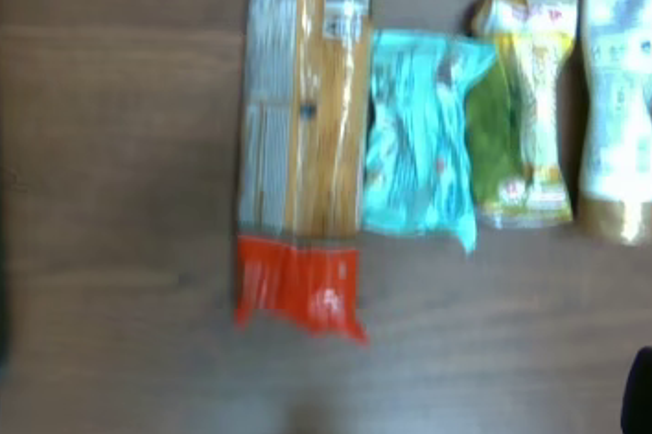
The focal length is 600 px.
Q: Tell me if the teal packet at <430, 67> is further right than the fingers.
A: Yes.
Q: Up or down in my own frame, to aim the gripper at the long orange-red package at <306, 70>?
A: Down.
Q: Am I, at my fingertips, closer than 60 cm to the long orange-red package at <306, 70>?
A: Yes.
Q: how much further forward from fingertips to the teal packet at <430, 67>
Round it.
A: 26 cm.
